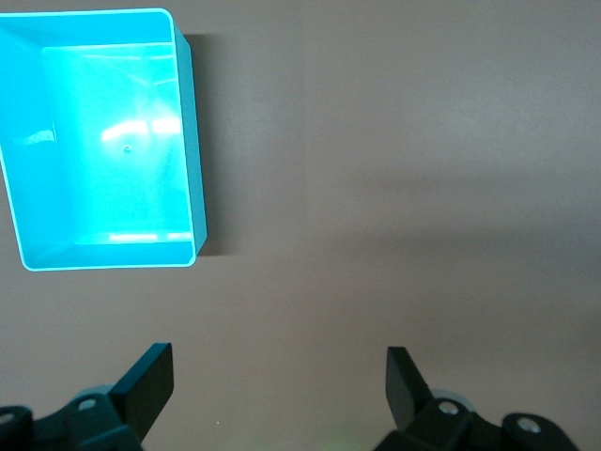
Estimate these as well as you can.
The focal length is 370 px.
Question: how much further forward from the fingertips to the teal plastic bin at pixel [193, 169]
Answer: 0.375 metres.

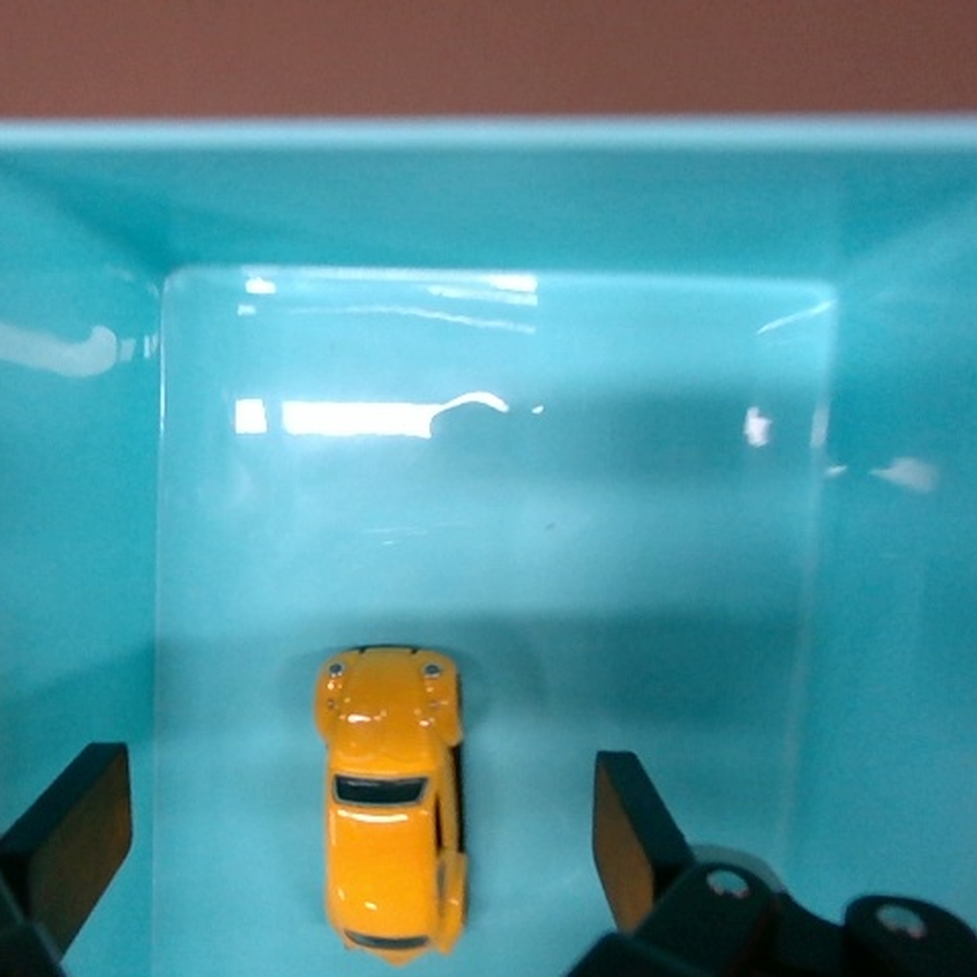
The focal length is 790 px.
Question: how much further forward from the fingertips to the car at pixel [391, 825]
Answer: 0.066 metres.

